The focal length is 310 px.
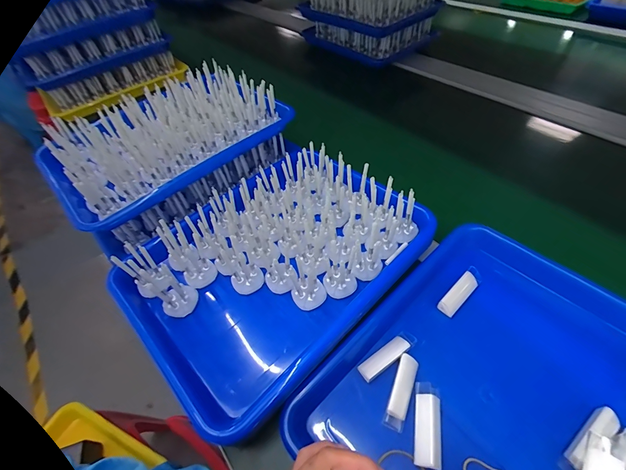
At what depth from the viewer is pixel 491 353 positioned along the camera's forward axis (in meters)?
0.322

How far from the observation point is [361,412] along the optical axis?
0.956 feet

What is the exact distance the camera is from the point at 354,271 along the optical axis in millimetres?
348

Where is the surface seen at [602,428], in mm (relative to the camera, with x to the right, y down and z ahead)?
(241, 161, 256)

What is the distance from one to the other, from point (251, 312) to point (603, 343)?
370 millimetres

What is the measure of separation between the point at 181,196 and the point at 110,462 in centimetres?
33.5

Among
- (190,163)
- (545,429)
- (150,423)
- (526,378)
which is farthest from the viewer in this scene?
(150,423)

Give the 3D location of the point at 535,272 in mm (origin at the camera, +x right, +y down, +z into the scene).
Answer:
(261, 44, 361)

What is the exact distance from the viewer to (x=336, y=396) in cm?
30.0

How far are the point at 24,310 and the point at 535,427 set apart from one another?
5.169 feet

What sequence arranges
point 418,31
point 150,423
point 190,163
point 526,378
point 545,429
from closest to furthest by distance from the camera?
point 545,429, point 526,378, point 190,163, point 150,423, point 418,31

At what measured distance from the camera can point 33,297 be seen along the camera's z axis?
52.06 inches

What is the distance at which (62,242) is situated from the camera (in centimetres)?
127.9

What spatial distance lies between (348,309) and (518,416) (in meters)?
0.180

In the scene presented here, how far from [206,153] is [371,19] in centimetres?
55.4

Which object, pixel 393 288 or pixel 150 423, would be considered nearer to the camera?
pixel 393 288

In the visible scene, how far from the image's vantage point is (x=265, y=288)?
0.355m

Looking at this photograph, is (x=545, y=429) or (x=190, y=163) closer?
(x=545, y=429)

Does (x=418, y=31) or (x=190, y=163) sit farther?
(x=418, y=31)

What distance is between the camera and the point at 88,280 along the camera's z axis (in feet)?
4.433

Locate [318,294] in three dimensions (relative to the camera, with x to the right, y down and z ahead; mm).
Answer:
(7, 66, 339)

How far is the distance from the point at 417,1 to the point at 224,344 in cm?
84.7

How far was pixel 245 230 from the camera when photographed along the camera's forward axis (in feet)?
1.288
